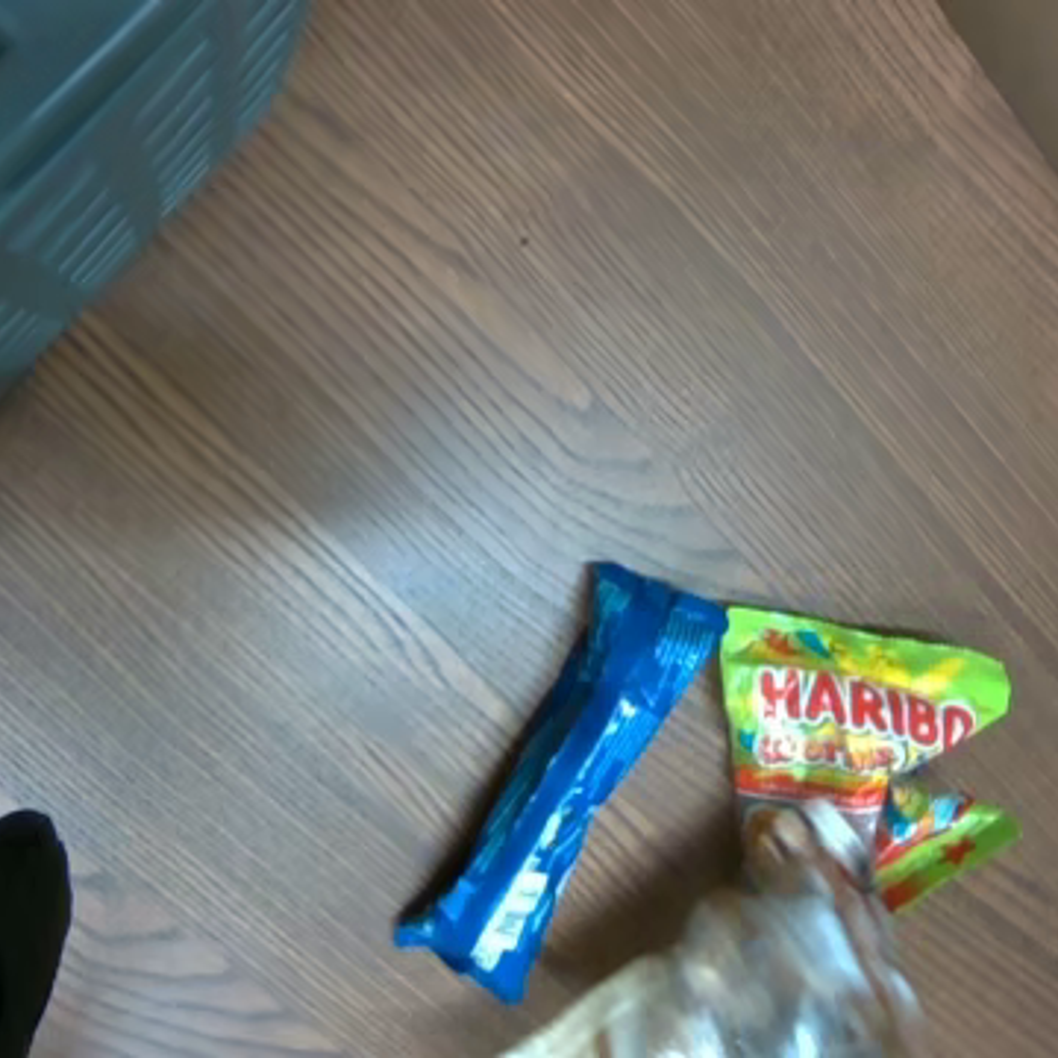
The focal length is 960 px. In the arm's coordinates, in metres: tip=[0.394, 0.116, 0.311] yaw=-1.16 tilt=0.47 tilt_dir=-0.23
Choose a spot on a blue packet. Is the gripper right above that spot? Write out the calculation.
Blue packet: pixel (653, 633)
Spot straight below the gripper: (328, 551)
Error right in the picture: about 0.125 m
Error up in the picture: about -0.031 m
Picture right, in the arm's axes = (cos(yaw), sin(yaw)) = (cos(-1.16), sin(-1.16)) = (0.399, -0.917)
Picture up, in the arm's axes = (-sin(yaw), cos(yaw)) = (0.917, 0.399)
Move = error right * picture right + error up * picture up = 0.125 * (0.399, -0.917) + (-0.031) * (0.917, 0.399) = (0.021, -0.127) m
Target = tip + move = (0.394, 0.116) + (0.021, -0.127) = (0.415, -0.011) m
Length of the move = sqrt(0.021^2 + (-0.127)^2) = 0.129 m
Lined up (within 0.02 m)? 0.129 >= 0.02, so no
